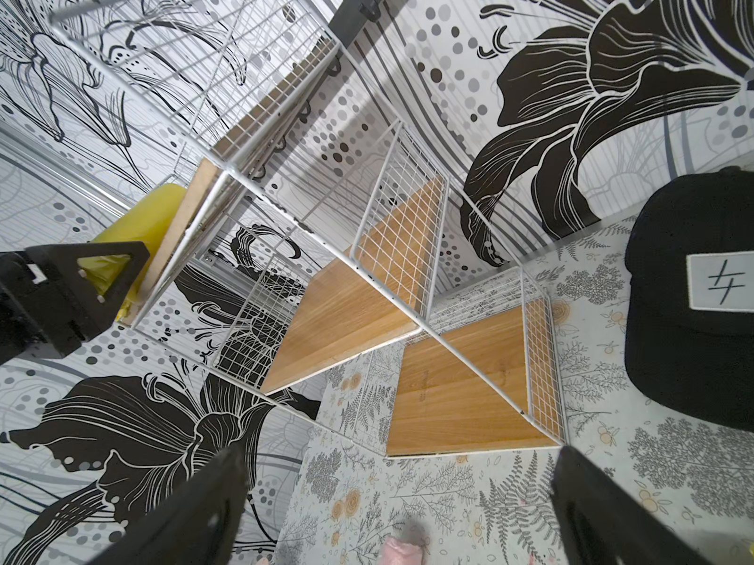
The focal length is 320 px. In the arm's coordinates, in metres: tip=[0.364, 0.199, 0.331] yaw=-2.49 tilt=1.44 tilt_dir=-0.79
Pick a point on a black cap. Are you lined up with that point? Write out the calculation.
Black cap: pixel (741, 248)
Going straight down, the gripper lands: below the image
Gap right in the image ≈ 0.170 m
Gap up in the image ≈ 0.182 m
Image right, in the arm's axes = (cos(yaw), sin(yaw)) = (cos(-2.49), sin(-2.49)) = (-0.795, -0.606)
Image up, in the arm's axes = (-sin(yaw), cos(yaw)) = (0.606, -0.795)
Move = gap right * image right + gap up * image up = 0.170 * (-0.795, -0.606) + 0.182 * (0.606, -0.795) = (-0.025, -0.248) m
Goal = tip + move = (0.364, 0.199) + (-0.025, -0.248) = (0.339, -0.049) m
Length of the move = sqrt((-0.025)^2 + (-0.248)^2) = 0.249 m
Lined up (within 0.02 m)? 0.249 >= 0.02, so no
